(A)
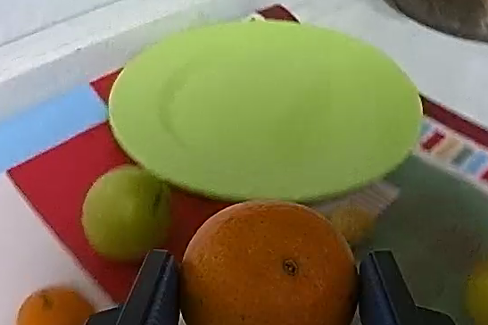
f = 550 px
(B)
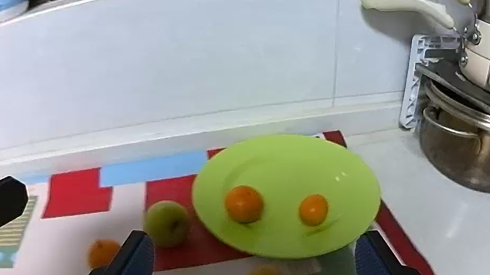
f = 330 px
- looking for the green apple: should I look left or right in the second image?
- Left
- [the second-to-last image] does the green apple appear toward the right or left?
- Left
